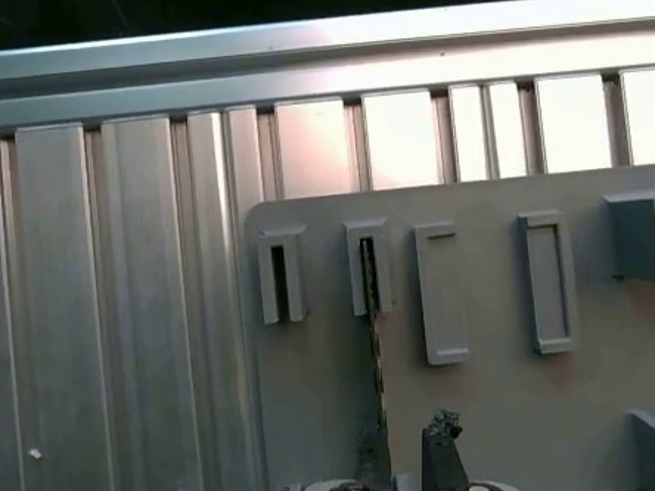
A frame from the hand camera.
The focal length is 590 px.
width (the narrow grey slotted block located at (x=546, y=236)): 2 cm
camera-to-narrow grey slotted block located at (x=546, y=236) distance: 25 cm
the narrow grey slotted block located at (x=546, y=236) long side: 6 cm
